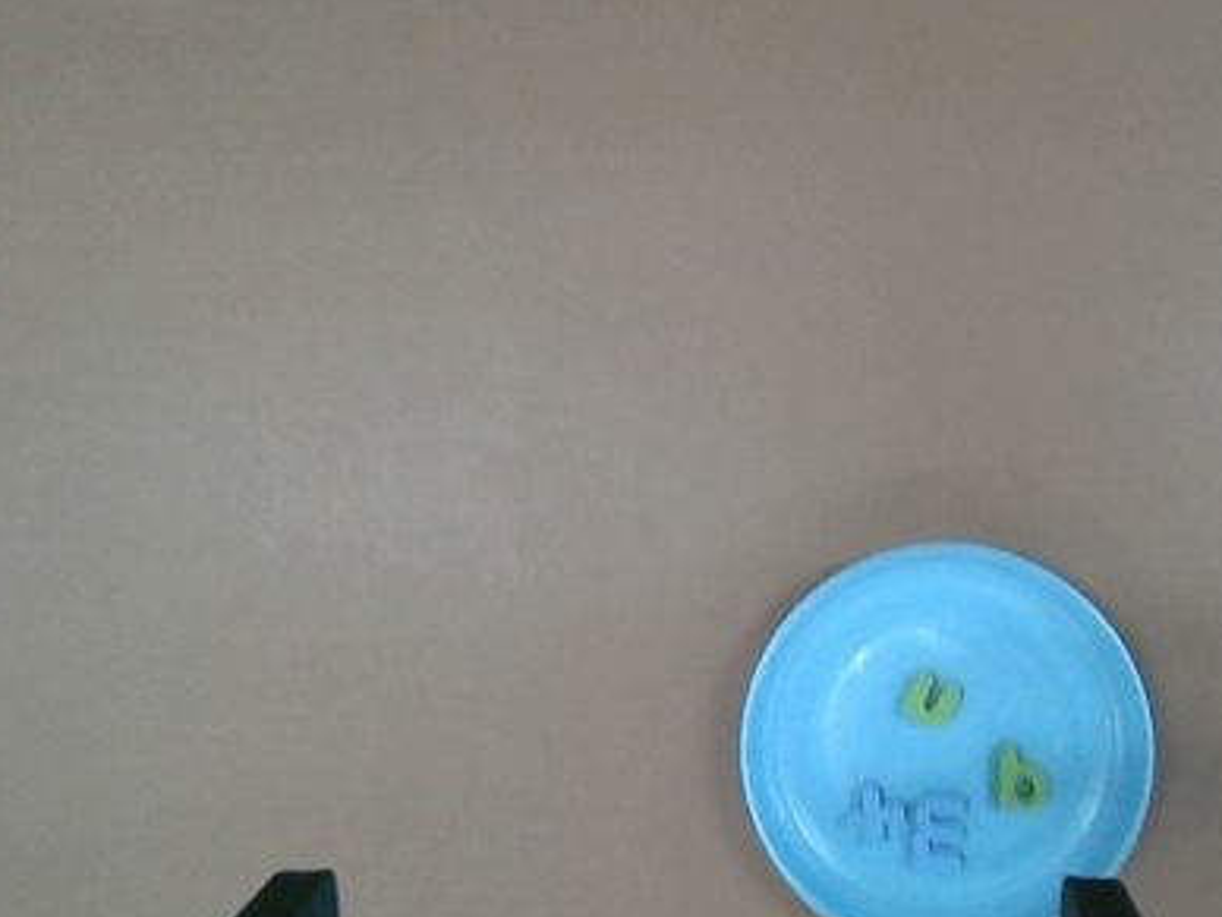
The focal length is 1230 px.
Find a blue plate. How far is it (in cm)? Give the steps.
Location: (949, 754)
Endpoints: (795, 885), (1098, 610)
Span in pixels = sqrt((1098 - 795)**2 + (885 - 610)**2) = 409 px
Physical span ~ 20.0 cm
Depth = focal length * physical span / span in pixels = 1230 * 20.0 / 409 = 60.1 cm
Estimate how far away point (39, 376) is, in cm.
64.0
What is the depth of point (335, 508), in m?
0.632
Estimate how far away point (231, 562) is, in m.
0.632
